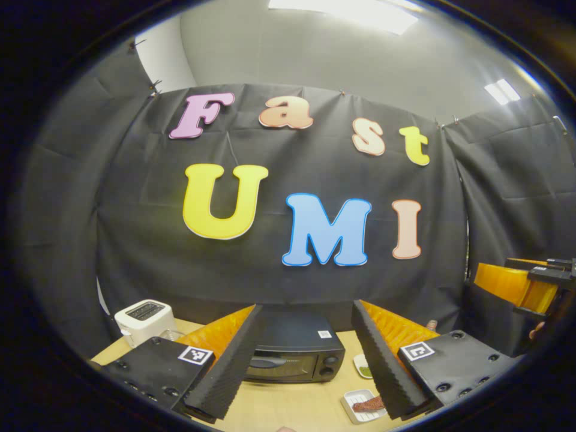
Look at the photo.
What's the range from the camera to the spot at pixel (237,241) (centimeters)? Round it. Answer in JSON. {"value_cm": 71}
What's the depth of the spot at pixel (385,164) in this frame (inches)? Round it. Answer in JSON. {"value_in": 32}
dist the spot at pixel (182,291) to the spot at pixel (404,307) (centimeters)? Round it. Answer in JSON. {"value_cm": 103}
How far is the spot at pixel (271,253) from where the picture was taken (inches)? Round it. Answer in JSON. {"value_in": 28}
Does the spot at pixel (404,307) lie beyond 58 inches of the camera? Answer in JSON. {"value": false}
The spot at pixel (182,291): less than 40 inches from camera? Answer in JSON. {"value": true}
